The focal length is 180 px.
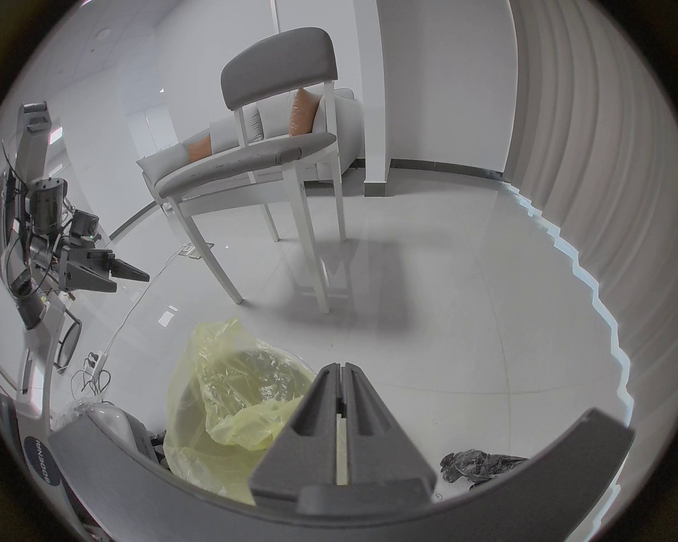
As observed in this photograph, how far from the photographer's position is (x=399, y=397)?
356mm

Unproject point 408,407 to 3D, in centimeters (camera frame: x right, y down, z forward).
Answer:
(15.5, 30.2, 33.6)

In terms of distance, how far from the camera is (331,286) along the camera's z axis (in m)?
0.621

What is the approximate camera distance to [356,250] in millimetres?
746

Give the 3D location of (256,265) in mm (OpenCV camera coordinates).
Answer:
(-355, -27, 751)

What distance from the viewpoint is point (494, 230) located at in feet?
2.489

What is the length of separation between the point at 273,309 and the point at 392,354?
1.276ft

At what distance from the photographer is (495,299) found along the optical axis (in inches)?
19.45

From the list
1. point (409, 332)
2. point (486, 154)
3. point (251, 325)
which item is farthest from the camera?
point (486, 154)

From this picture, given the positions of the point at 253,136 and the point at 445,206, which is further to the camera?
the point at 253,136

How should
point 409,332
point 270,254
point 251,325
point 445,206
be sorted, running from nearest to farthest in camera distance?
point 409,332, point 251,325, point 270,254, point 445,206

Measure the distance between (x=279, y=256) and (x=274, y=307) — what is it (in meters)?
0.275

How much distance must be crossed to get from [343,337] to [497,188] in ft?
5.818

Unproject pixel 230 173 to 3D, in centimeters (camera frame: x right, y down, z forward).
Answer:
(-18.5, -16.6, 26.1)

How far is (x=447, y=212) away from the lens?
909 millimetres

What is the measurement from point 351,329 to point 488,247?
71.4cm

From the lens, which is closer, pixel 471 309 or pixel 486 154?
pixel 471 309

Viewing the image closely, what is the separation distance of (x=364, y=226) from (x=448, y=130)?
130.5cm

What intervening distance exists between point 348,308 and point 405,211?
2.219ft

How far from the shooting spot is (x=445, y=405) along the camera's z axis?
322 millimetres

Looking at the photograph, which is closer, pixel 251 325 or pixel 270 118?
pixel 251 325

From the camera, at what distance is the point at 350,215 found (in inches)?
37.94

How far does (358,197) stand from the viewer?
1.130 m
